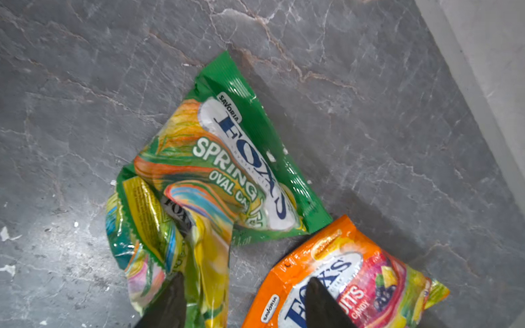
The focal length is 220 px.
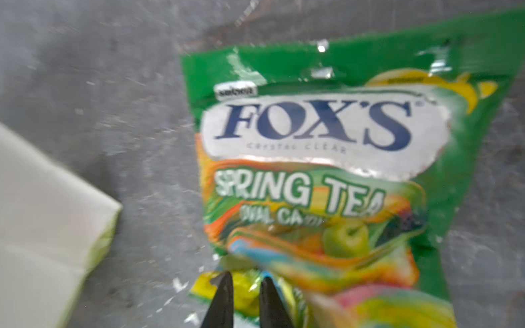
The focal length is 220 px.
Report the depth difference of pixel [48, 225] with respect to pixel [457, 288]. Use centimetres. roughly 2.4 cm
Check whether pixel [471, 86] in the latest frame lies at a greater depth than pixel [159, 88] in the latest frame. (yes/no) no
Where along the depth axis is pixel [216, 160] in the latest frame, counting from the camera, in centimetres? roughly 9.6 cm
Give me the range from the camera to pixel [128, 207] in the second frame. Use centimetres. roughly 17.4 cm
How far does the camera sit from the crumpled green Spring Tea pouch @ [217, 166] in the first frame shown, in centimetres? roughly 13.2 cm
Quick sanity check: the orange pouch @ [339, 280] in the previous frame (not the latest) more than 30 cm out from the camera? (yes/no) no
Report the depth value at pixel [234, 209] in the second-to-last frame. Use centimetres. roughly 13.5 cm
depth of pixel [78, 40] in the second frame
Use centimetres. roughly 17.5 cm
